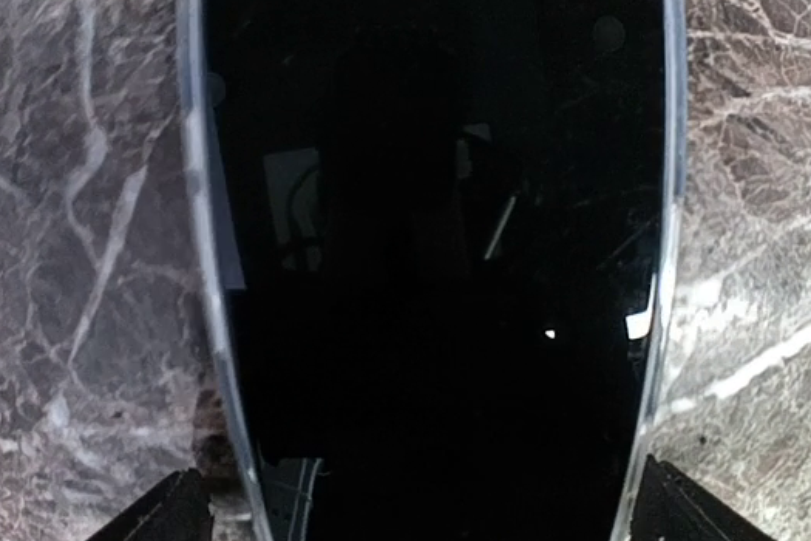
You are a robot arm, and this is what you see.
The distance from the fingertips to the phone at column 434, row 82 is 7.6 cm.
